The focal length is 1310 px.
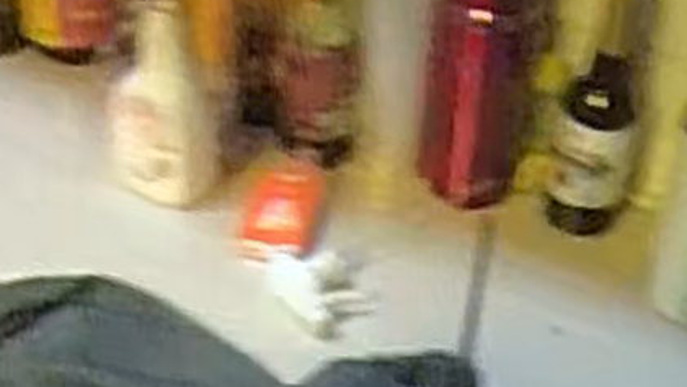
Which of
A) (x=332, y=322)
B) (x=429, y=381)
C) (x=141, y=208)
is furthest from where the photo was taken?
(x=141, y=208)

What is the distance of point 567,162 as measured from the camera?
109.2 cm

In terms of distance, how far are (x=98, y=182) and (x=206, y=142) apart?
0.13m

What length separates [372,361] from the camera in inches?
35.89

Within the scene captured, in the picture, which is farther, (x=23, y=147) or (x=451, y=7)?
(x=23, y=147)

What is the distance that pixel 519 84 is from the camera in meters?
1.17

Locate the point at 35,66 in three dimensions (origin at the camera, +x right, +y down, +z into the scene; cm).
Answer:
(-28.6, -11.8, 124.8)

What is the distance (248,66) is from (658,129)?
368mm

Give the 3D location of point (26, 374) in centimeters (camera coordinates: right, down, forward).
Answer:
(-22.6, 13.0, 94.6)

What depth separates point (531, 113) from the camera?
1.18 metres

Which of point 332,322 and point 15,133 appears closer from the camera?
point 332,322

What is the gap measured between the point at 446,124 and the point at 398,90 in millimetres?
57

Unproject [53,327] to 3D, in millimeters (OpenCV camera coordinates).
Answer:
(-213, 99, 972)

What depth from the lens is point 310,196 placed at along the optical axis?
1.12m

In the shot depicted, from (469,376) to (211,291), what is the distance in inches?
11.45

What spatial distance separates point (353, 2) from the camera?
116.7cm

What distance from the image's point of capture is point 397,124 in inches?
50.65

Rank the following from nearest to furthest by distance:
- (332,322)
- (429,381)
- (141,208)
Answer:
(429,381) → (332,322) → (141,208)

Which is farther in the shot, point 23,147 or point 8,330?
point 23,147

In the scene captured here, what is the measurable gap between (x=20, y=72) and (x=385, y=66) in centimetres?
34.3

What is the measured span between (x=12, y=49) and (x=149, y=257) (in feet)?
0.88

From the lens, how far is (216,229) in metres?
1.09

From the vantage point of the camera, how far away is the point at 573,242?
113.9cm
